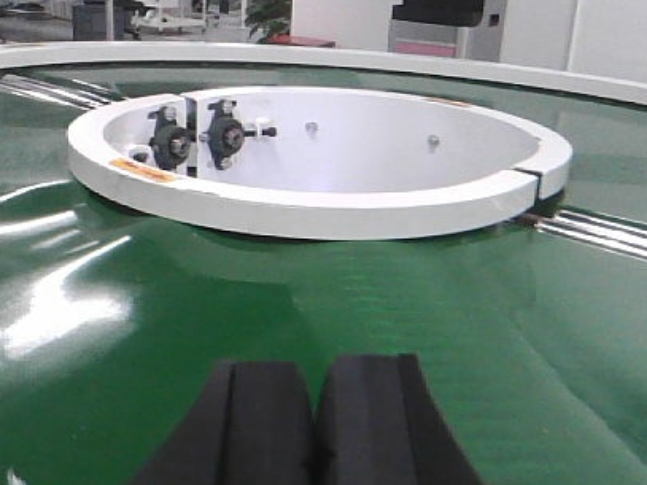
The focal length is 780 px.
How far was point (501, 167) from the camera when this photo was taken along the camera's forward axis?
104.6 cm

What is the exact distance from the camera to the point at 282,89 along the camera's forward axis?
120.0 cm

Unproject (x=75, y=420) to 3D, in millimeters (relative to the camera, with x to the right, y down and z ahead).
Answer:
(-131, 94, 418)

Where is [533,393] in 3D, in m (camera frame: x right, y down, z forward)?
(0.126, 0.090, 0.475)

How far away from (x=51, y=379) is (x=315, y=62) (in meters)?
1.325

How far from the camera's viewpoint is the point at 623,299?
2.034 ft

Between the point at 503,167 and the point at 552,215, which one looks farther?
the point at 503,167

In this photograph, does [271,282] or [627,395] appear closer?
[627,395]

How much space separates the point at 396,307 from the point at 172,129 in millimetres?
568

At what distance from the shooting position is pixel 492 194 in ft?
2.422

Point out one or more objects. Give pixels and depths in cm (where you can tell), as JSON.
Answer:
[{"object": "green conveyor belt", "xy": [64, 390], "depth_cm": 44.3}, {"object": "white ring hub", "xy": [301, 199]}]

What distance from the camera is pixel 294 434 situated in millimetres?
104

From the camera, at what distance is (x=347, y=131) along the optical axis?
122.2 cm

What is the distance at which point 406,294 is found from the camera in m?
0.598

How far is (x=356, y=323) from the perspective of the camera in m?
0.550

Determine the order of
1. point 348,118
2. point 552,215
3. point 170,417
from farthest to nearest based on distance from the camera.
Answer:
point 348,118, point 552,215, point 170,417

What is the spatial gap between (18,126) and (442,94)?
79.5 centimetres

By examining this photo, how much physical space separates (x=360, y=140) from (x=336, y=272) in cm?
62.4
